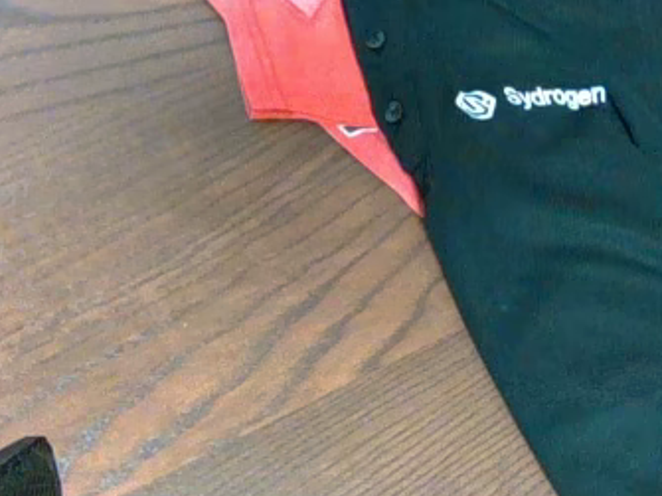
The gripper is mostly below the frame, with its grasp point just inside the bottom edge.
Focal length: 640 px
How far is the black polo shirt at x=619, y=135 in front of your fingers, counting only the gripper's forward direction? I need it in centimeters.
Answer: 28.0 cm.
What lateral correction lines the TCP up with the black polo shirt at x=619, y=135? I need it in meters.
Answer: Right: 0.139 m.
